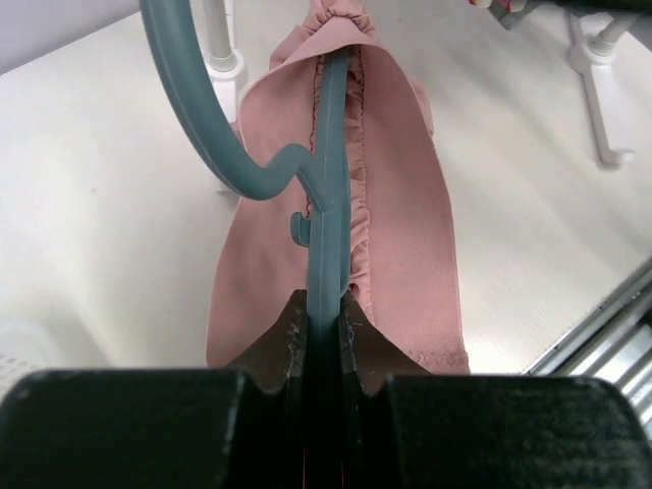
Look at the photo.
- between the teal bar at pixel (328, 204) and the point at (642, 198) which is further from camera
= point at (642, 198)
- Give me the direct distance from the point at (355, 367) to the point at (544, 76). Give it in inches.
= 25.8
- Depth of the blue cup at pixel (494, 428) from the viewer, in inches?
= not found
